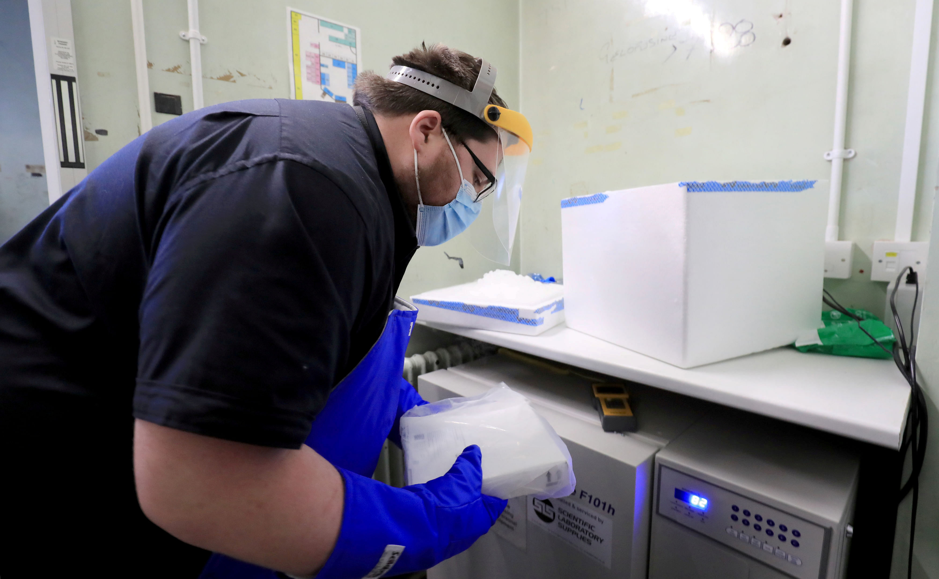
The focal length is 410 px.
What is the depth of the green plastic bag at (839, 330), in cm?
85.9
